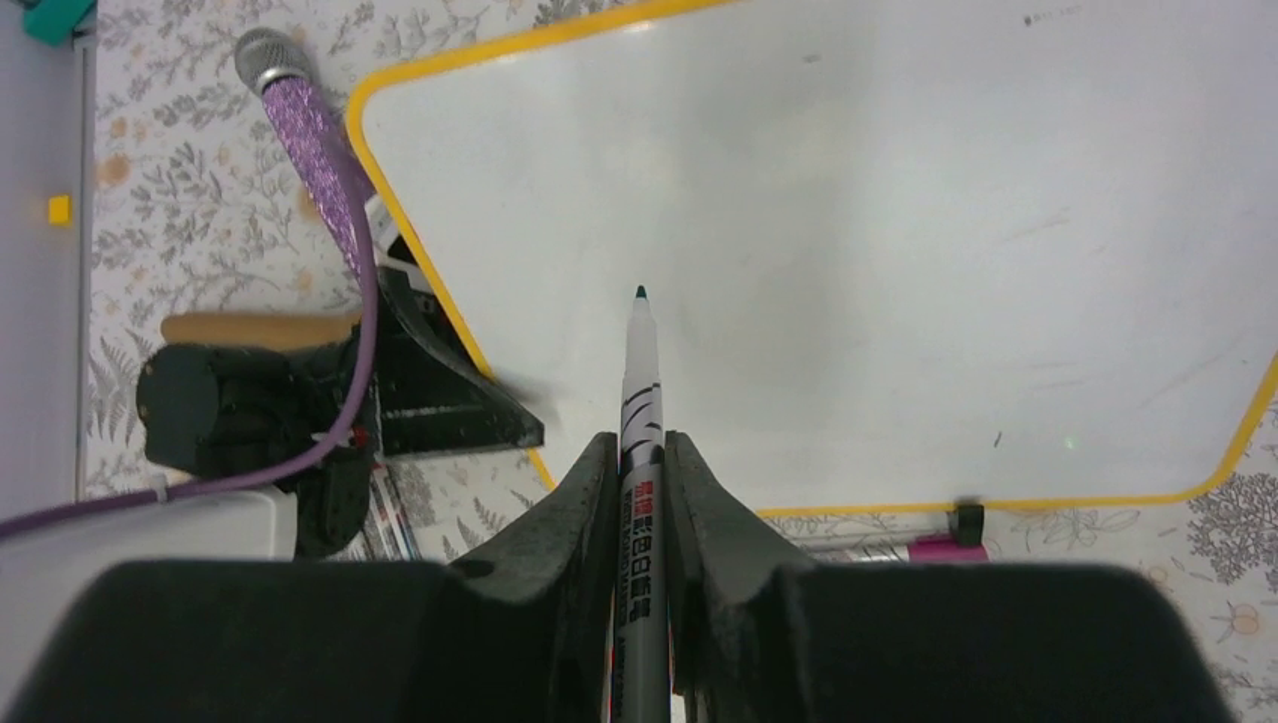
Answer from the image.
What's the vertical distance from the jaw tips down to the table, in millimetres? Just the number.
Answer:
269
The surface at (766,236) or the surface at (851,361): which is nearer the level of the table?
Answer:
surface at (851,361)
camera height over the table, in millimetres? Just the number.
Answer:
414
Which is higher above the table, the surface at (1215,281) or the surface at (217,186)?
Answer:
surface at (1215,281)
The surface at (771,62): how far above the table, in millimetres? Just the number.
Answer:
206
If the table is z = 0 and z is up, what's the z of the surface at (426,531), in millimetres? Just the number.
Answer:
0
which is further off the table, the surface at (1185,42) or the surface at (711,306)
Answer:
surface at (1185,42)
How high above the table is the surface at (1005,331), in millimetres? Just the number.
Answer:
115
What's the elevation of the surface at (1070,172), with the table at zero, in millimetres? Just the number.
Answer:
166
